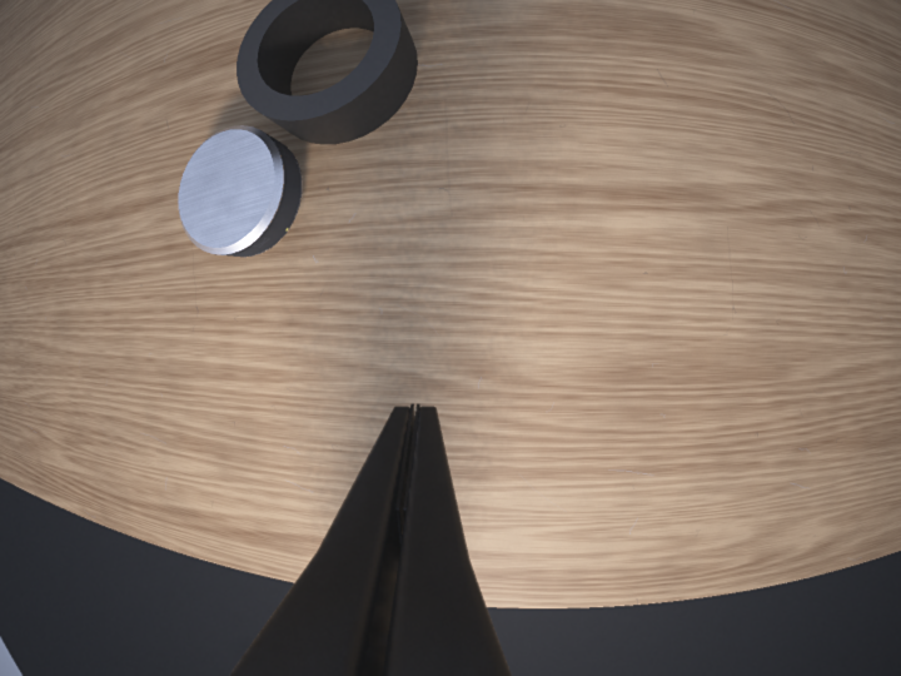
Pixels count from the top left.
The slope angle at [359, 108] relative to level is 90 deg.
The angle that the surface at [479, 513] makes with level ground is 0 deg.
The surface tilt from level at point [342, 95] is 0 deg.
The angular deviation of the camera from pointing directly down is 10 deg.
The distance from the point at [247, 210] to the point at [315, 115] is 3 inches.
